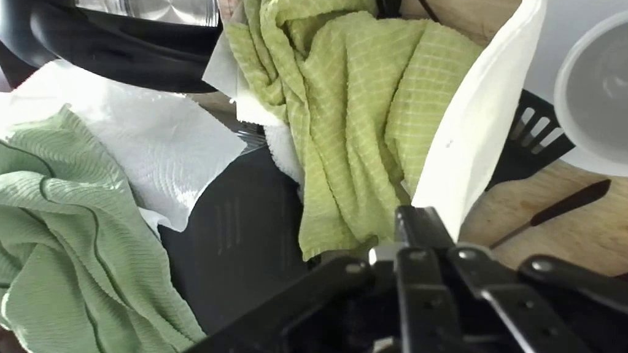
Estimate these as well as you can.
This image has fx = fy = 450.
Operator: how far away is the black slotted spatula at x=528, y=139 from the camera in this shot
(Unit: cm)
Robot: The camera is 37.8 cm from the black slotted spatula at x=528, y=139.
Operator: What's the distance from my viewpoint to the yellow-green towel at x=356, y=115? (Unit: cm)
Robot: Roughly 41.0 cm from the viewpoint.
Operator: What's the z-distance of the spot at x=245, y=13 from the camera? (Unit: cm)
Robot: That's 41.5 cm.
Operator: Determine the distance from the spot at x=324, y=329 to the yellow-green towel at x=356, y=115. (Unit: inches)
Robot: Approximately 12.5 in.
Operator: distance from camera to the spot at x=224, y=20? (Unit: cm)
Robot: The camera is 41.3 cm from the spot at x=224, y=20.
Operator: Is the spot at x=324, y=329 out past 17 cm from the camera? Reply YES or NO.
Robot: NO
